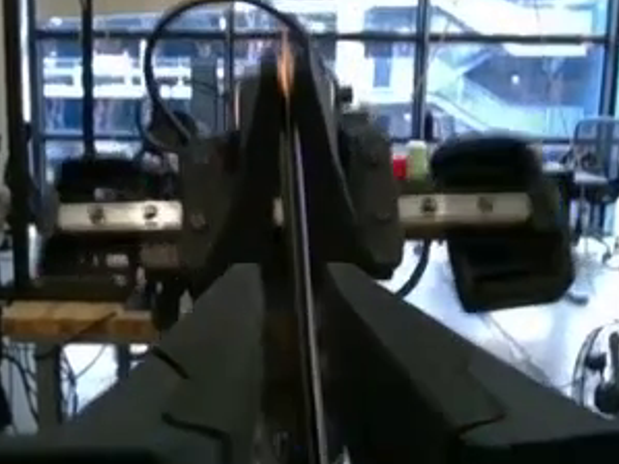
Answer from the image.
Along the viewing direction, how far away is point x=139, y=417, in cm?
roughly 6.1 centimeters
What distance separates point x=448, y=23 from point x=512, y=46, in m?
roughly 0.492 meters
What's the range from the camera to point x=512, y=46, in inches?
roughly 192.5 inches
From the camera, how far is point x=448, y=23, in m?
roughly 4.814 meters
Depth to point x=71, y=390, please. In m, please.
roughly 1.710 meters
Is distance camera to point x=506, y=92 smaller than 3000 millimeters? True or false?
false
